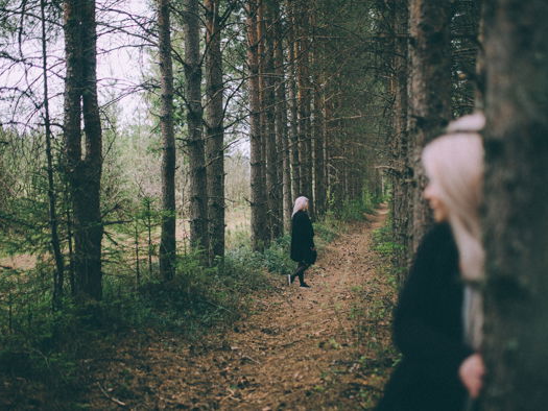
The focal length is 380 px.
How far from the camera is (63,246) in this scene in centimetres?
626

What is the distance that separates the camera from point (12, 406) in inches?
170

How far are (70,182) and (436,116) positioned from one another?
17.8ft

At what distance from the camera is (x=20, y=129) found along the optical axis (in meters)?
5.48

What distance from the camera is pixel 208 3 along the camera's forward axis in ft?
33.4

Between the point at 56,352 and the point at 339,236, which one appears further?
the point at 339,236

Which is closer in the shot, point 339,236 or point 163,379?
point 163,379

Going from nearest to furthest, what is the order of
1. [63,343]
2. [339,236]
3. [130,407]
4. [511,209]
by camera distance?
[511,209], [130,407], [63,343], [339,236]

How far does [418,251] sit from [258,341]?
5.77 metres

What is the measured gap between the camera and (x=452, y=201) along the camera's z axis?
144cm

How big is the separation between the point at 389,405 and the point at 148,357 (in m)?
4.93

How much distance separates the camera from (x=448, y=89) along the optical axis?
3.67 meters

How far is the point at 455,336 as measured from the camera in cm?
164

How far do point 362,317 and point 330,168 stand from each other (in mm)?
15826

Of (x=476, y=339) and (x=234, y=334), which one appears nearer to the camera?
(x=476, y=339)

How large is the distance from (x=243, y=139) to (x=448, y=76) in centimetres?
944

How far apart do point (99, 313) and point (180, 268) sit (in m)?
2.13

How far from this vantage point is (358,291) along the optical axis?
29.6 ft

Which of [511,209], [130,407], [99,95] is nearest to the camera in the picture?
[511,209]

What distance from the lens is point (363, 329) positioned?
6.34m

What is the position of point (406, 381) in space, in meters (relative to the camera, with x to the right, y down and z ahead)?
(0.62, 0.83, 1.76)

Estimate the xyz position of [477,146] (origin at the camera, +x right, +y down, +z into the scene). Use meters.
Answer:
(0.77, -0.22, 1.40)

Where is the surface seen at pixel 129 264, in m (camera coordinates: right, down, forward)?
(-2.89, 1.20, 7.95)
